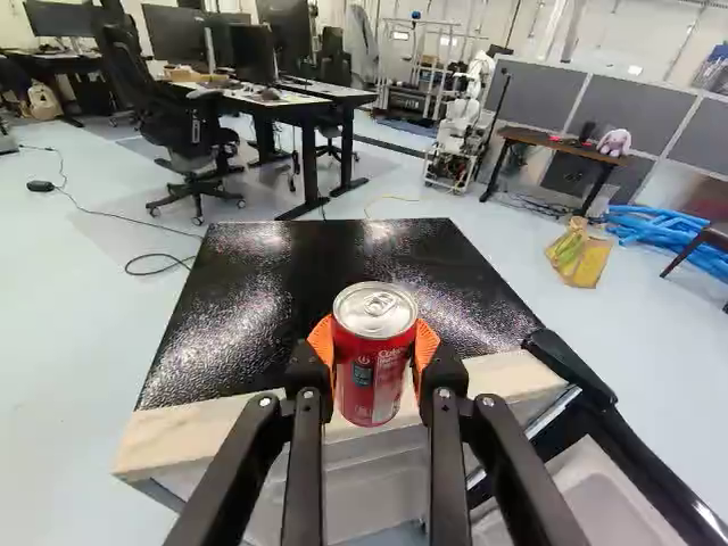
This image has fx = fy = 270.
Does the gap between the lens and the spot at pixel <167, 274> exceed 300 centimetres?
Nope
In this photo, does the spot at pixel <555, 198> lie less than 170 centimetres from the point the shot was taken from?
Nope
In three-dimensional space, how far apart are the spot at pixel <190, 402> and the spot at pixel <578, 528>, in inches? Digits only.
11.1
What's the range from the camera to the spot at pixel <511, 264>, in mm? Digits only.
1960
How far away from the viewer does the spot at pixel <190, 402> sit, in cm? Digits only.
24.3
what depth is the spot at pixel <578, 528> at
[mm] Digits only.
77
